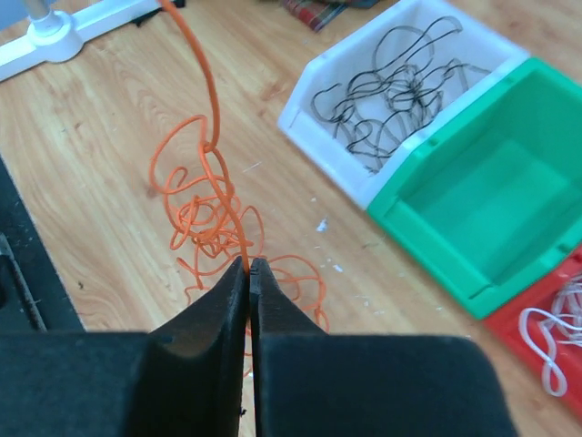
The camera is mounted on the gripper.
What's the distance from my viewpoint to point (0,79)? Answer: 0.451 metres
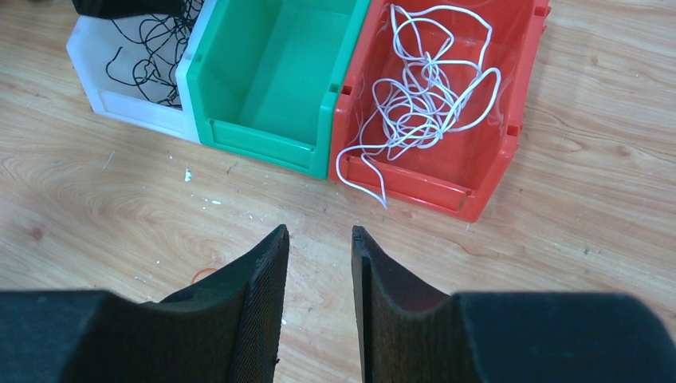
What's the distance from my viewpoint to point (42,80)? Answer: 0.386 metres
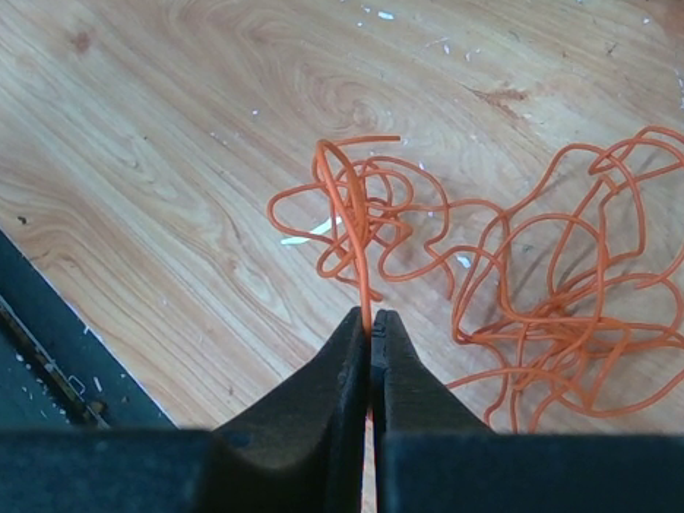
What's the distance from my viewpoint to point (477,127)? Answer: 0.259 metres
